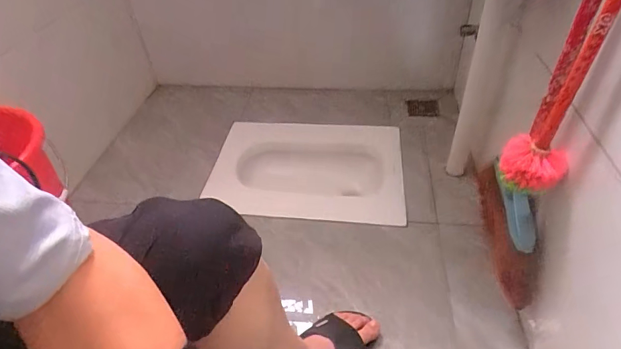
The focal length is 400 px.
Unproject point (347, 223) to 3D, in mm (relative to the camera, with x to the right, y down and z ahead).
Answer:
(94, 124, 998)

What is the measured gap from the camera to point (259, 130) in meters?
1.30

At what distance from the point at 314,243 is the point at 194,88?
790mm

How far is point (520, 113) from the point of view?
3.222 ft

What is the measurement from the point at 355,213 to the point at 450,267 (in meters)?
0.26

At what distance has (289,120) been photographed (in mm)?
1494

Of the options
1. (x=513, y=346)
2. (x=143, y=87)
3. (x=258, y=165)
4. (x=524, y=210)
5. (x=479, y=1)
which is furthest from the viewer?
(x=143, y=87)

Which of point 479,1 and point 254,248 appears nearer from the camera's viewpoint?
point 254,248

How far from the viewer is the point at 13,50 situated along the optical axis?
1.19 meters

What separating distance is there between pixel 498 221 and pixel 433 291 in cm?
20.3

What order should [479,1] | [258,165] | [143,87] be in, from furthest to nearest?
[143,87] → [258,165] → [479,1]

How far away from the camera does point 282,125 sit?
1.32 m

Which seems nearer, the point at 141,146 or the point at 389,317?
the point at 389,317

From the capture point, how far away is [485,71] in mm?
926

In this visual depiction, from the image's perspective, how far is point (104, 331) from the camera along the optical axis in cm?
26.2

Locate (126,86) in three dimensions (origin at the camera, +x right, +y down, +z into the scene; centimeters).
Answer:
(-61.7, -29.4, 132.2)

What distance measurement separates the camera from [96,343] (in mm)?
260

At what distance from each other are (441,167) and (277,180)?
484 mm

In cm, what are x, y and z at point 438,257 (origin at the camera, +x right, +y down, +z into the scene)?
(29.3, 19.1, 90.5)

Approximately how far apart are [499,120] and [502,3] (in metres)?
0.33

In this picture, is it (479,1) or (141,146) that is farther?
(141,146)

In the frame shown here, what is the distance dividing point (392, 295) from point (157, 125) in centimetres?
99.6

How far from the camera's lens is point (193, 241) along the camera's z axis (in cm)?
37.0
